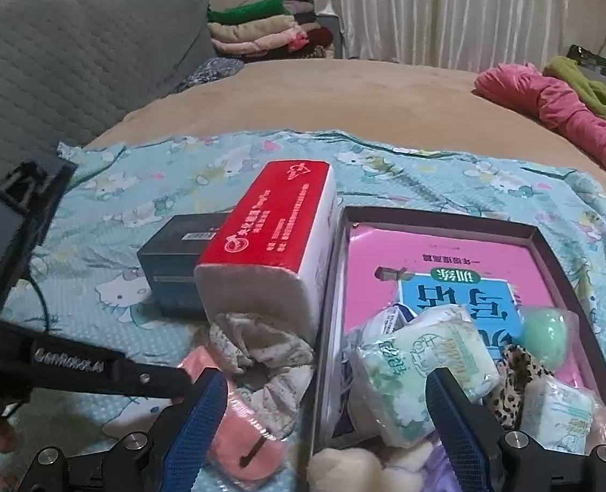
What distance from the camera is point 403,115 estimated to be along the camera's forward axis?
2.330 ft

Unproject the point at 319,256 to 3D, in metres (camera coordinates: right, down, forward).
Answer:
(0.012, 0.008, 0.238)

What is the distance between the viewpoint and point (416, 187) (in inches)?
17.34

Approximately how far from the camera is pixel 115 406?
0.688 ft

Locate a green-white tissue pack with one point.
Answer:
(421, 368)

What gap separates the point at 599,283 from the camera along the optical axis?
0.27 m

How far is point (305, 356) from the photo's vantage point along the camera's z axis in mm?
216

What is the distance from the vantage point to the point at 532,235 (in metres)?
0.31

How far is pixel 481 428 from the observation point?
0.07 m

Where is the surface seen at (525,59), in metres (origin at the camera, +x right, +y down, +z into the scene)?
(1.892, -1.743, 2.135)

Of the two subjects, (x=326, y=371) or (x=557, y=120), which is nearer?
(x=326, y=371)

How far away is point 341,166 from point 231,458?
0.43m

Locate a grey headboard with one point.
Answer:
[38,76]

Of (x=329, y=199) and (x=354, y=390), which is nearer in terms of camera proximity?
(x=354, y=390)

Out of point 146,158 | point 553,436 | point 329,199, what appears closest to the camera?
point 553,436

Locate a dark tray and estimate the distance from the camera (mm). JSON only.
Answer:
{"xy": [330, 292], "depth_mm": 252}

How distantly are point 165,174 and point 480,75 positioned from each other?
3.524ft

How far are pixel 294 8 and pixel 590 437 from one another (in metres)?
2.48

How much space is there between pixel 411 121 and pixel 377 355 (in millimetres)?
663

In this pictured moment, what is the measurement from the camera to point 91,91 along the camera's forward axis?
79.8 centimetres
